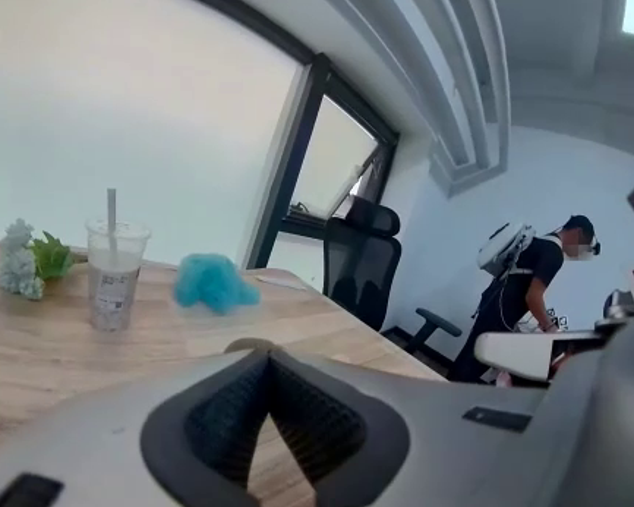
the plastic cup at (113, 276) depth from viewpoint ... 19.4 centimeters
spatial distance the spot at (145, 173) to the plastic cup at (113, 276) ... 64.4 centimeters
the spot at (95, 60) or the spot at (278, 154) nearer camera ... the spot at (95, 60)
